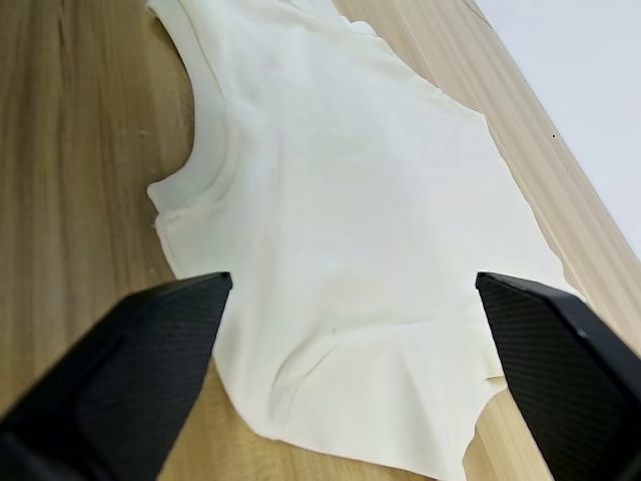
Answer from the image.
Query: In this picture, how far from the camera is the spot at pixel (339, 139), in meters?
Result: Roughly 0.254 m from the viewpoint.
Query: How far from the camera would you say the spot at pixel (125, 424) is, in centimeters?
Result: 6.1 cm.
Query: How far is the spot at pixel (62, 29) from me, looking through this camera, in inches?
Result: Around 6.5 in.
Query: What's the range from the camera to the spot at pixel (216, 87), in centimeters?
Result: Depth: 20.2 cm.
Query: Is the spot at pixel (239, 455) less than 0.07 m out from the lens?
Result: Nope.
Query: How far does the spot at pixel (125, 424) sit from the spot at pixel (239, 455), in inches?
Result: About 3.7 in apart.
